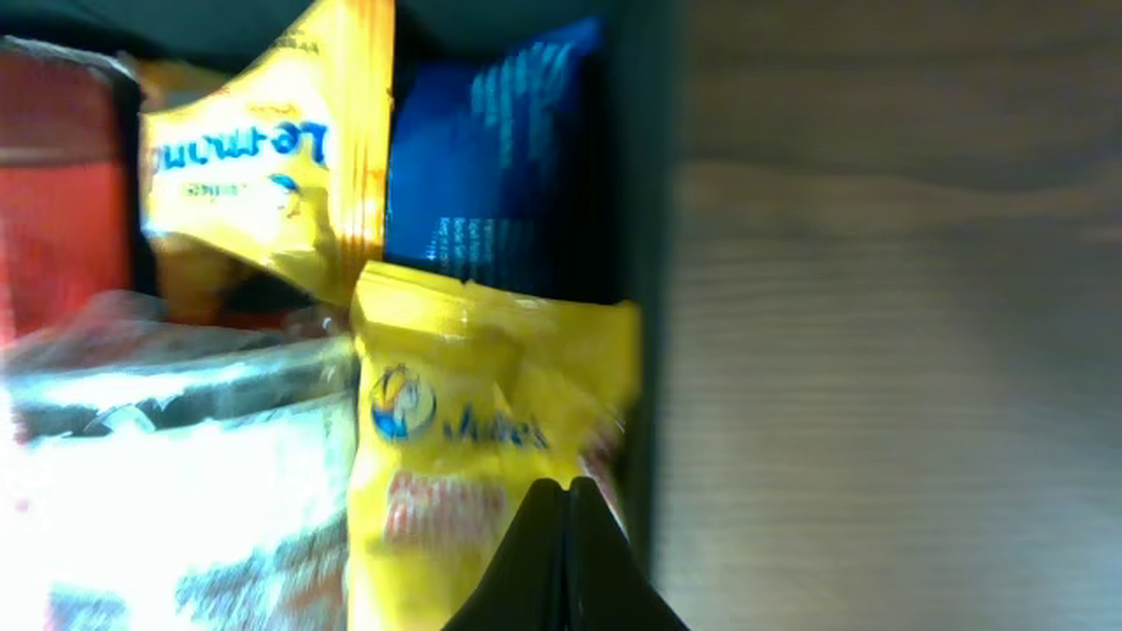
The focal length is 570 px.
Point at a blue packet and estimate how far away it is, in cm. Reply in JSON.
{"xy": [488, 148], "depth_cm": 11.4}
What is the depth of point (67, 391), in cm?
8.5
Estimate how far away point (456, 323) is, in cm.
11.0
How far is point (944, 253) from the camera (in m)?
0.165
